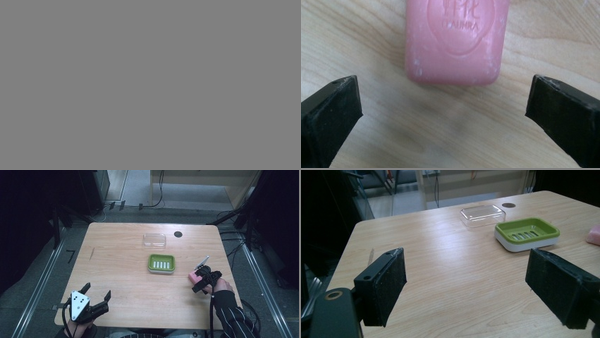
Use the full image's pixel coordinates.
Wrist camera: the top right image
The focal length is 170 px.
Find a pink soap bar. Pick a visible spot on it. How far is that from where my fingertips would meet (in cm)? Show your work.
Where the fingertips would meet: pixel (447, 88), depth ≈ 11.2 cm
Pink soap bar: pixel (458, 32), depth ≈ 8.1 cm
Ahead = object depth - fingertip depth = 8.1 - 11.2 = -3.1 cm
Right of the fingertips ≈ 0.3 cm
Down from the fingertips ≈ -2.9 cm
Distance = √(ahead² + right² + down²) = √((-3.1)² + 0.3² + (-2.9)²) = 4.3 cm
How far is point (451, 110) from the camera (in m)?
0.122
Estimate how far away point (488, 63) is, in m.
0.086
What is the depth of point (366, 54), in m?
0.108
